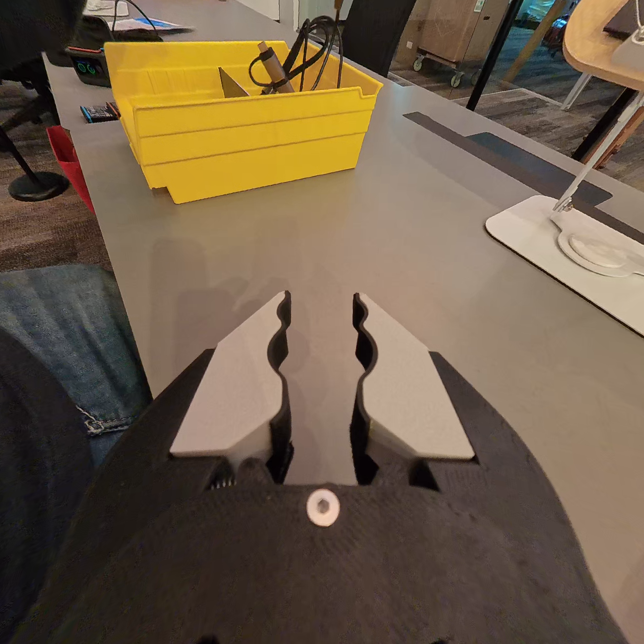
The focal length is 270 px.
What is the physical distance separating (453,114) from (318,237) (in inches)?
21.16

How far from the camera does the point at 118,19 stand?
85.6cm

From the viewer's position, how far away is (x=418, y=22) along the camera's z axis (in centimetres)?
307.0

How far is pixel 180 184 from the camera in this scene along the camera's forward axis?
31.1 cm

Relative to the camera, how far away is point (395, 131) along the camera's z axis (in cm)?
51.3

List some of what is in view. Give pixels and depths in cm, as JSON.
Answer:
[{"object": "grey table", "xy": [400, 244], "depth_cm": 32.2}]

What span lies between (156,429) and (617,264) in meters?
0.466

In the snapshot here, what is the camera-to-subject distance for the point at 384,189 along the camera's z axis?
391mm

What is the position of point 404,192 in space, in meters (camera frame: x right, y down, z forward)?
(0.119, -0.188, 0.392)

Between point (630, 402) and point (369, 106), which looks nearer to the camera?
point (630, 402)

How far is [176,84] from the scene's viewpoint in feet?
1.265

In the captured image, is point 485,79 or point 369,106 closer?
point 369,106

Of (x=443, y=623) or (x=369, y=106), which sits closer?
(x=443, y=623)

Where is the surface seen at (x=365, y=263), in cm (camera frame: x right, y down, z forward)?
(4.8, -6.5, 29.9)

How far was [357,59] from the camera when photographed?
3.445 feet

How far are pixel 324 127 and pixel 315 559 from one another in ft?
1.337

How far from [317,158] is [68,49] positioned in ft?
1.869

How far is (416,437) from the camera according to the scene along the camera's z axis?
6.6cm
